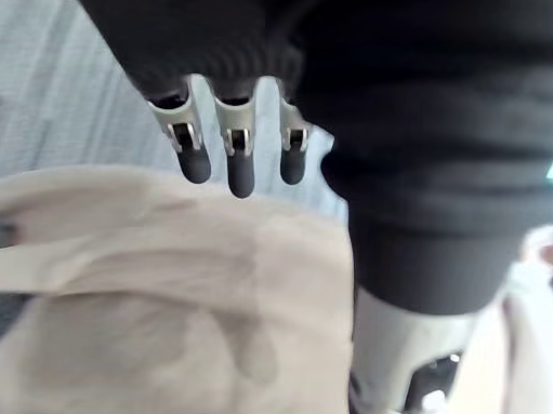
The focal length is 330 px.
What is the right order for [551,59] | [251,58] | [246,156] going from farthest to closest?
[246,156], [251,58], [551,59]

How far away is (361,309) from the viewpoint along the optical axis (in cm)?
6.8

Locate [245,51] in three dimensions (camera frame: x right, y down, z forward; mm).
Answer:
(-7, -34, 75)

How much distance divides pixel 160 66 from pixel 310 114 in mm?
48

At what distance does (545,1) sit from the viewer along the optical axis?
44 mm

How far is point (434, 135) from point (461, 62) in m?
0.010

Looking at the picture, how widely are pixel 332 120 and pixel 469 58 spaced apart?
0.021 meters

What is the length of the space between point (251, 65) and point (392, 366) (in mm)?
73

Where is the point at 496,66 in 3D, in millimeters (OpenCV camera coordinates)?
(30, -19, 47)

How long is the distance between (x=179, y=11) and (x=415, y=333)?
0.078 m

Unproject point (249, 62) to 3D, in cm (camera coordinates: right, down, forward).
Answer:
(-0.6, -3.3, 7.9)

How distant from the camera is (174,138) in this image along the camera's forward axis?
152 millimetres

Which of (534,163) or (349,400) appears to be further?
(349,400)

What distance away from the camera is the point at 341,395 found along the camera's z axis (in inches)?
6.44

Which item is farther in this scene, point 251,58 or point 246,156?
point 246,156

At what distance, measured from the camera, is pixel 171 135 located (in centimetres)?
15.0

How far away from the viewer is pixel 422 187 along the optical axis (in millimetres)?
53

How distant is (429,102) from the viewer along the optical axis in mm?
50

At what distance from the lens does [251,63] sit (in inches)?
3.10

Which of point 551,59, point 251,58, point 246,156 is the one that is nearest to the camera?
point 551,59

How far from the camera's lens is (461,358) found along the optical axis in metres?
0.064

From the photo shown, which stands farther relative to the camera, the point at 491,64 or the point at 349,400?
the point at 349,400

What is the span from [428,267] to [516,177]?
0.019m
